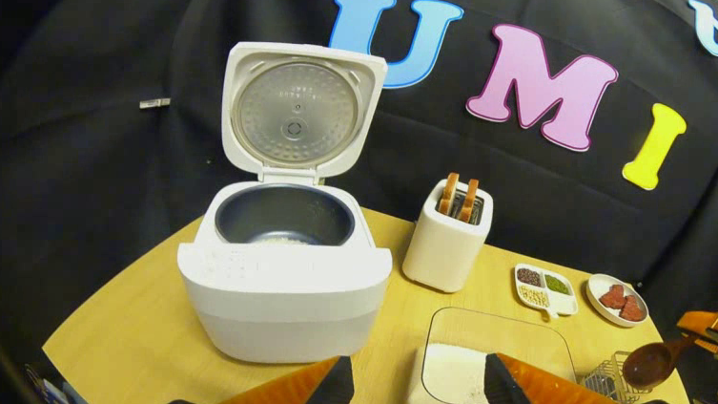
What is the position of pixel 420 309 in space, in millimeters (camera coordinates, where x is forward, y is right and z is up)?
(498, 105, -216)

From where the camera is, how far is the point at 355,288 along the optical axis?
27.3 cm

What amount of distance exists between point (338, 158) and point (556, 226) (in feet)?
2.155

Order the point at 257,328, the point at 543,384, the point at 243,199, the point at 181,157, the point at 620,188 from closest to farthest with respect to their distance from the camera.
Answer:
1. the point at 543,384
2. the point at 257,328
3. the point at 243,199
4. the point at 620,188
5. the point at 181,157

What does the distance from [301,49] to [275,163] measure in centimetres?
22.2

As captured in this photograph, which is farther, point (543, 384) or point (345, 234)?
point (345, 234)

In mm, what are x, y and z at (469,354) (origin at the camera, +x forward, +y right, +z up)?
(380, 157, -259)

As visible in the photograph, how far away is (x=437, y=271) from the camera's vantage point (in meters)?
0.527

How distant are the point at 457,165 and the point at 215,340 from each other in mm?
697

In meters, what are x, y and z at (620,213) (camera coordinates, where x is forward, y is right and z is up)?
(0.657, 0.762, -0.023)

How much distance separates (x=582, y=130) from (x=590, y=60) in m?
0.221

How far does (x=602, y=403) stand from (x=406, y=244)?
61.7cm

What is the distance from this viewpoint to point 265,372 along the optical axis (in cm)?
33.9

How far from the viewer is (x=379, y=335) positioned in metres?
0.433

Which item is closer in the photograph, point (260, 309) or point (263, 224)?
point (260, 309)

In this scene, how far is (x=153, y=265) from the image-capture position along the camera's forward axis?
0.478 m

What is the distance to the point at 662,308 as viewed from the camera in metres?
0.542

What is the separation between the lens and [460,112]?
0.705 meters

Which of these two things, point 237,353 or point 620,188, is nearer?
point 237,353

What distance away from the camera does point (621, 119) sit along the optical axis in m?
0.557

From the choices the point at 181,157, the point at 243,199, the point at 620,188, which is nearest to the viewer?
the point at 243,199

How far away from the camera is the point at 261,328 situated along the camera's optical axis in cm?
28.0

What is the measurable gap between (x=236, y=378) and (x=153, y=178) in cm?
82.8
